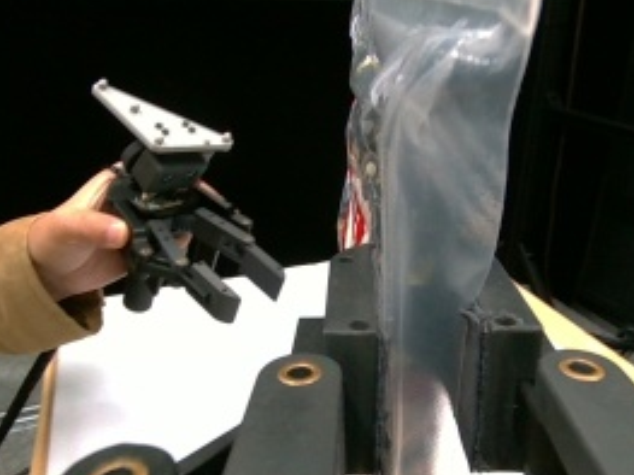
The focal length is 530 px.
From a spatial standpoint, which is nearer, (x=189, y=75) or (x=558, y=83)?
(x=189, y=75)

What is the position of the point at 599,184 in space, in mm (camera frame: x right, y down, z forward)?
(911, -172, 1617)

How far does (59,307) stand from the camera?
0.42 meters

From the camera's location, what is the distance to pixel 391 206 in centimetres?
7.7

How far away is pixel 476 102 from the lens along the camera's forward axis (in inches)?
2.83

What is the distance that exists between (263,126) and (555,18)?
86.4 cm

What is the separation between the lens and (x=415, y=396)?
8.4 cm

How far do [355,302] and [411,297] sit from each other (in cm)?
1.1

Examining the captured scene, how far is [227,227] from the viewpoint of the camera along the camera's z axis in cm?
39.2

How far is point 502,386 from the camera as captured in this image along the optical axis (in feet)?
0.25

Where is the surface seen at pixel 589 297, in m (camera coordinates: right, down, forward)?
(0.942, 0.208, 1.725)

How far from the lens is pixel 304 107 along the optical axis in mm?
1376

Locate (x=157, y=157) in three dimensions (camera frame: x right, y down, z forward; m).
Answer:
(-0.103, -0.052, 0.355)

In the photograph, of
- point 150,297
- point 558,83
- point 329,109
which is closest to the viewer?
point 150,297

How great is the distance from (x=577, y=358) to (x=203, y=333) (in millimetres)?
553

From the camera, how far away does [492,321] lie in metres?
0.08

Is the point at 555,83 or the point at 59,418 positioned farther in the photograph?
the point at 555,83

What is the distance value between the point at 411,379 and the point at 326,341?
0.02 meters

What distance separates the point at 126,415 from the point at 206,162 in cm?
25.0

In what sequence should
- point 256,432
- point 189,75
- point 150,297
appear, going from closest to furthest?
point 256,432 < point 150,297 < point 189,75

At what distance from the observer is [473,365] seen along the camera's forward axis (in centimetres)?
7.9
